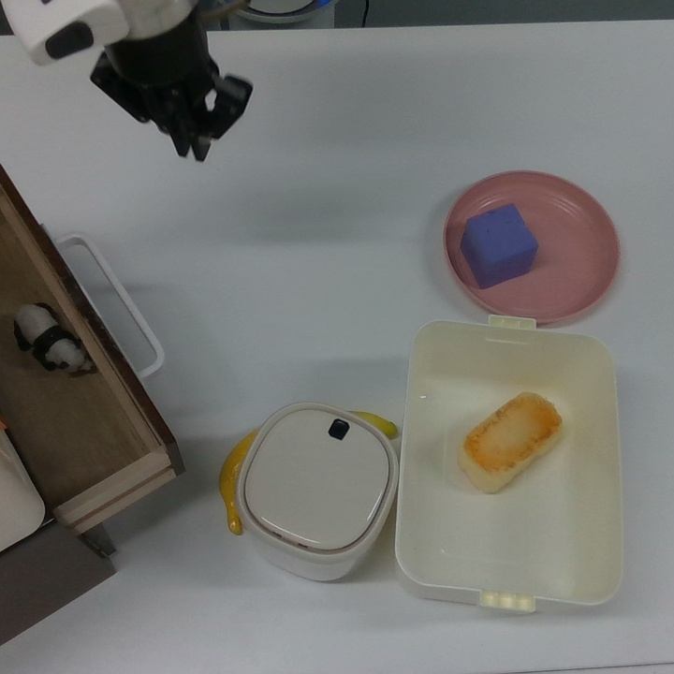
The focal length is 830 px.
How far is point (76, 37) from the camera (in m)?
0.540
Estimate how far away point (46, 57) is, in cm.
54.4
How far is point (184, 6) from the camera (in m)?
0.553
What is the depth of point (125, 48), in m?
0.572
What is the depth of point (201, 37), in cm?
60.6
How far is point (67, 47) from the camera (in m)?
0.543
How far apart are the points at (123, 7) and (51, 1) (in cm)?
4.6
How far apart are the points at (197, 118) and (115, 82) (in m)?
0.070
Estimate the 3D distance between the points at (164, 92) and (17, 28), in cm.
13.7
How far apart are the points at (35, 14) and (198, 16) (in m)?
0.114
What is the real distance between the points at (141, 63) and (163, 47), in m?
0.022
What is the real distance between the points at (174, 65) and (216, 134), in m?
0.095
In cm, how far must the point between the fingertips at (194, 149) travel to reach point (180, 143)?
2.1
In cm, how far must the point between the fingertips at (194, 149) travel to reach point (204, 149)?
2.4
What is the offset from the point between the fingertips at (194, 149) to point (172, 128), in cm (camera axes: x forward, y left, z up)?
-3.5, 1.2, 1.0
